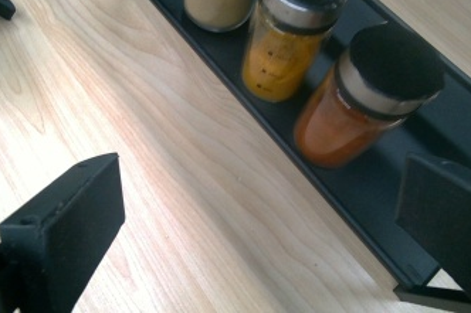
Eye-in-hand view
To be in the horizontal centre of the wrist-camera image, the rack at (385, 207) would need to be nudged to the left.
For the rack at (385, 207) to end up where the red spice jar at (356, 108) is, the camera-frame move is 0.059 m to the left, 0.079 m up and 0.080 m back.
